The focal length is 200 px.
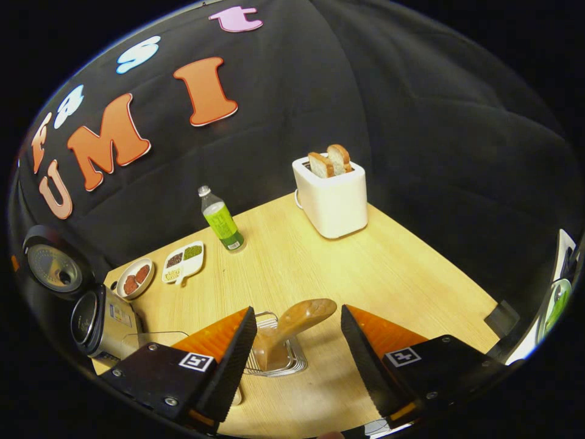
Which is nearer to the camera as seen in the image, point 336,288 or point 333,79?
point 336,288

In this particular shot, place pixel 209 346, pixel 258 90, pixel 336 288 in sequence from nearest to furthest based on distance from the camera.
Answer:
pixel 209 346, pixel 336 288, pixel 258 90

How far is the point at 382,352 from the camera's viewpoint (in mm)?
69

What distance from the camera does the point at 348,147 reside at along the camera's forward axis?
746 millimetres

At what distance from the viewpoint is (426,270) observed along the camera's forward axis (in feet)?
0.959

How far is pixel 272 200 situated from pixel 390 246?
1.652 feet

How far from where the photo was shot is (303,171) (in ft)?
1.412

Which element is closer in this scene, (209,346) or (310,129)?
(209,346)

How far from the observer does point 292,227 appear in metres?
0.542

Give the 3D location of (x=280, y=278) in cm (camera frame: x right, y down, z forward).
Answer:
(-2.6, 14.1, 39.1)

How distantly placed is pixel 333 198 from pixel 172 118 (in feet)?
1.970

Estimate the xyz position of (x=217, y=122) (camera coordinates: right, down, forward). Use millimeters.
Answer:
(-251, -371, 546)

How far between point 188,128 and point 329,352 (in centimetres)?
75.9

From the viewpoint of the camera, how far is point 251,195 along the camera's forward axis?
723mm

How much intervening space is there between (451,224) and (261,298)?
703 mm

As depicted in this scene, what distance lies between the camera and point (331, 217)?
0.401 metres

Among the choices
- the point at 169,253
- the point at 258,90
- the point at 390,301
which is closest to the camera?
the point at 390,301

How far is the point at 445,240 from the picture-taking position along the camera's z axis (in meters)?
0.600

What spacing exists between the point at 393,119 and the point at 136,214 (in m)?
1.061

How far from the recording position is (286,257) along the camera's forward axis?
0.443 meters

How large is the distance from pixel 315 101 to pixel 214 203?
55.3 cm

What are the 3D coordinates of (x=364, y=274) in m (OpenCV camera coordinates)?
(0.135, 0.118, 0.339)

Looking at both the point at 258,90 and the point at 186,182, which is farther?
the point at 186,182
